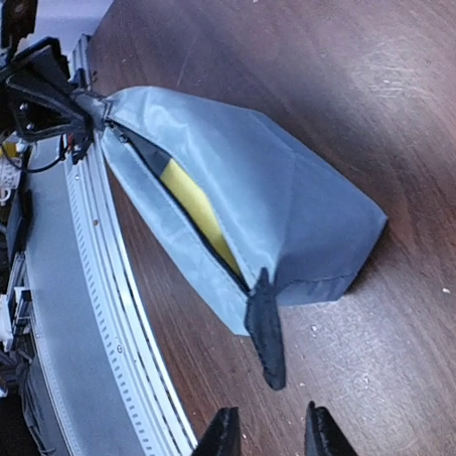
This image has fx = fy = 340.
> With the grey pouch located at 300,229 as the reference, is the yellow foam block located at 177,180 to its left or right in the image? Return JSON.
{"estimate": "left"}
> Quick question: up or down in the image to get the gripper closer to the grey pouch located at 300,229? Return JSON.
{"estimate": "up"}
